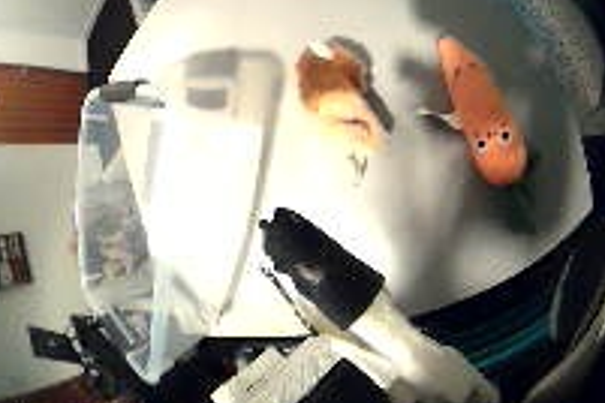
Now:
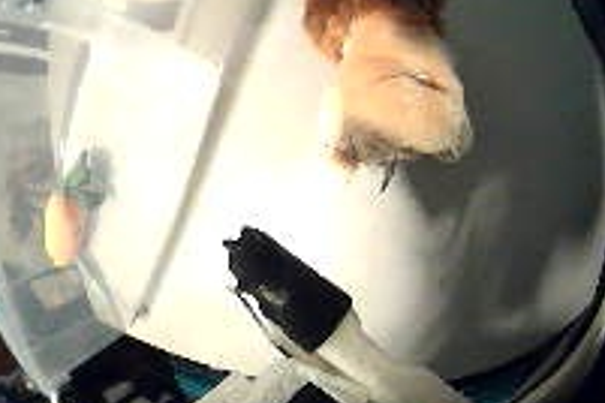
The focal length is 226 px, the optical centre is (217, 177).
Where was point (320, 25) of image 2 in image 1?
[308, 103]
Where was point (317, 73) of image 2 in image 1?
[315, 124]
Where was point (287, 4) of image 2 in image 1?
[290, 86]
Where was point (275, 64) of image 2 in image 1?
[292, 123]
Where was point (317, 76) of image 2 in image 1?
[315, 125]
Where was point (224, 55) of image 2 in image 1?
[262, 123]
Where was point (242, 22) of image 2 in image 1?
[269, 99]
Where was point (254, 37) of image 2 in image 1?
[277, 109]
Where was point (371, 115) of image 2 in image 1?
[333, 143]
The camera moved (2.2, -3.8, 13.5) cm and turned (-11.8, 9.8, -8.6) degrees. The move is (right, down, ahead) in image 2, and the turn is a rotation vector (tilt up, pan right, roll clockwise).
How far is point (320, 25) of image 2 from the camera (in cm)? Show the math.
Match in image 1: (308, 103)
Lens distortion: too large to triangulate
Depth by eye ≈ 10.6 cm
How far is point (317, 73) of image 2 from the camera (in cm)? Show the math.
Match in image 1: (315, 124)
Lens distortion: too large to triangulate
Depth by eye ≈ 14.7 cm
